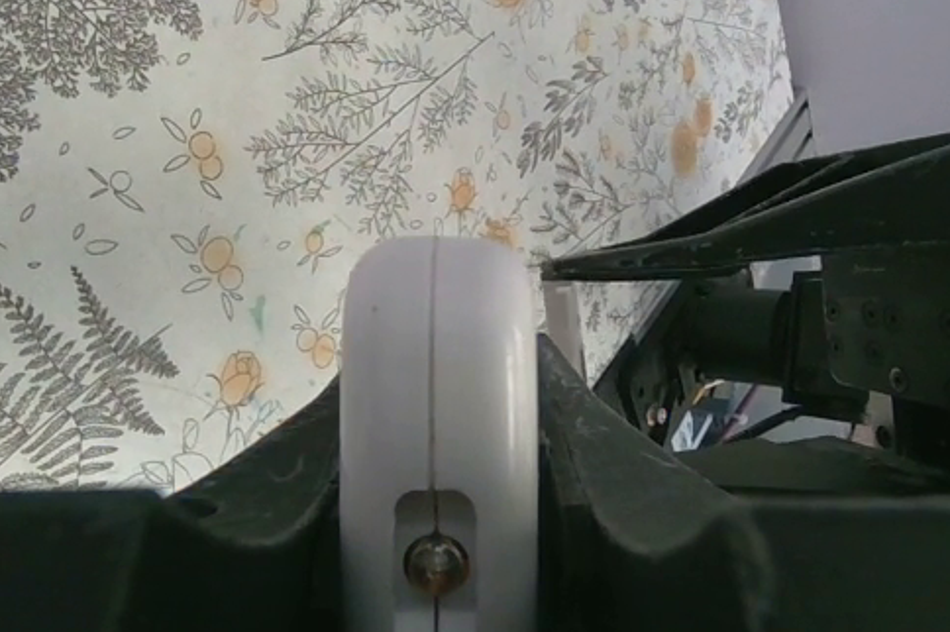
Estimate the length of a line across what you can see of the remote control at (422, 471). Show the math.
Actual span ≈ 1.7 cm
Edge pixels: (338, 471), (536, 471)
Span in the image = 536 − 338 = 198 px
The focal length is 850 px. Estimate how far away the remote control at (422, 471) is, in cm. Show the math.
Depth = focal length × actual span ÷ span in the image = 850 × 1.7 ÷ 198 = 7.3 cm
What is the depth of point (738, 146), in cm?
65.4
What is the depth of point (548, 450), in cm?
9.3
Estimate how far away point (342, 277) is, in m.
0.329
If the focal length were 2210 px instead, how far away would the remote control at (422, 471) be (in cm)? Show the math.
Depth = focal length × actual span ÷ span in the image = 2210 × 1.7 ÷ 198 = 19.0 cm
